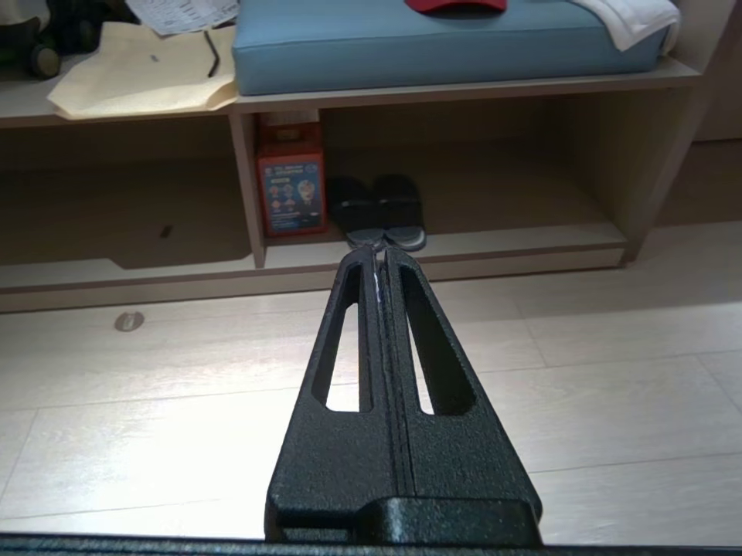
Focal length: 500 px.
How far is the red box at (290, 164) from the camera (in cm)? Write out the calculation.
Physical span ≈ 23.0 cm
Endpoints: (288, 126), (295, 234)
Span in the image = √((295 − 288)² + (234 − 126)²) = 108 px
Depth = focal length × physical span ÷ span in the image = 500 × 23.0 ÷ 108 = 106.5 cm
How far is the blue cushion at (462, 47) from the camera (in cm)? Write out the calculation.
Physical span ≈ 70.1 cm
Endpoints: (233, 47), (660, 47)
Span in the image = 660 − 233 = 427 px
Depth = focal length × physical span ÷ span in the image = 500 × 70.1 ÷ 427 = 82.1 cm
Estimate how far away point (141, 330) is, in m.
1.02
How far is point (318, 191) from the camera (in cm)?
105.3
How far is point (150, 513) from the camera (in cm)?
74.4
